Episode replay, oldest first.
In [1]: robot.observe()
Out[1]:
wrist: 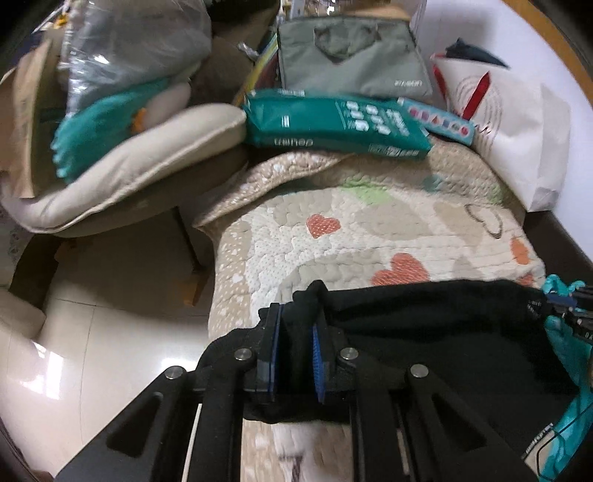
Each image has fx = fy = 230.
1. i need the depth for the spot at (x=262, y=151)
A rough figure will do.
345 mm
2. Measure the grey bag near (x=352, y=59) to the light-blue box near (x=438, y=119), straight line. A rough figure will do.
255 mm
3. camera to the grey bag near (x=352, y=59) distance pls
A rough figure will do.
408 mm
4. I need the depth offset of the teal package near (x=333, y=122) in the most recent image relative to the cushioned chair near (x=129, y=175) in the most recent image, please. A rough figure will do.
88 mm
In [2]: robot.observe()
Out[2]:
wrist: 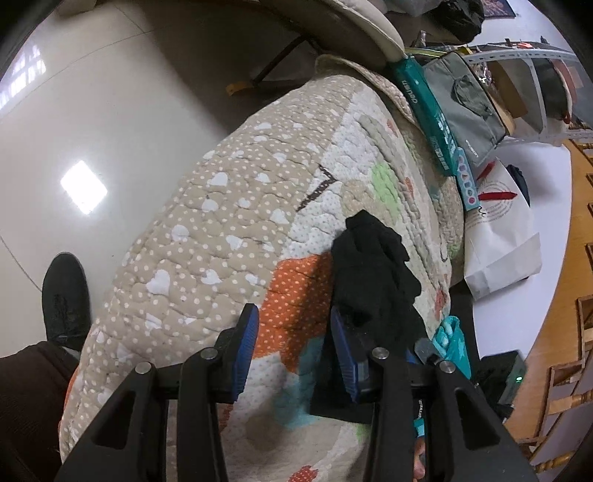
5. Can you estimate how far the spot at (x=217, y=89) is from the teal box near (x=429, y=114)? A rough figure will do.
562 mm
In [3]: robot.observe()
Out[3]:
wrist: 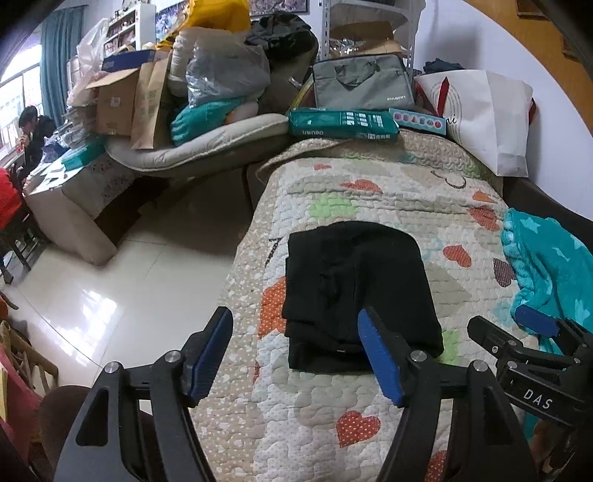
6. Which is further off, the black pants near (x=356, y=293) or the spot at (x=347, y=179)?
the spot at (x=347, y=179)
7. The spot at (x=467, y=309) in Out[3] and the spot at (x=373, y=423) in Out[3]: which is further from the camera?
the spot at (x=467, y=309) in Out[3]
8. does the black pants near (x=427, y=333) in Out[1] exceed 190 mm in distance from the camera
no
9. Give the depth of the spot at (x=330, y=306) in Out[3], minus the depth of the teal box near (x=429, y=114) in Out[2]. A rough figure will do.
-173 mm
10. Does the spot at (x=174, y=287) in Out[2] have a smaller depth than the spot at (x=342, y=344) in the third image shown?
yes
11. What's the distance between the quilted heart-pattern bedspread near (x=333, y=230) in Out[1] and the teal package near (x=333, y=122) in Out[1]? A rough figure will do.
179 mm
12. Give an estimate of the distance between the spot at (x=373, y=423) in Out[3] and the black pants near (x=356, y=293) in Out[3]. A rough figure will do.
145 mm
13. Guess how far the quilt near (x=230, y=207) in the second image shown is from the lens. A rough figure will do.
163 mm
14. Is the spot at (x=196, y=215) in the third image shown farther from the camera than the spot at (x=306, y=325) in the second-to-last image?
yes
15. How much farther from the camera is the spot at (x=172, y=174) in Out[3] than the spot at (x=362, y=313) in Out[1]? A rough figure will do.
509 mm
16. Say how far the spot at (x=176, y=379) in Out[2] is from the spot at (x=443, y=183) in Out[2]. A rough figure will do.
705 mm
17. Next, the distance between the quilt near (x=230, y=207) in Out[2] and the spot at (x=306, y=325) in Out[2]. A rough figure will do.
106 mm
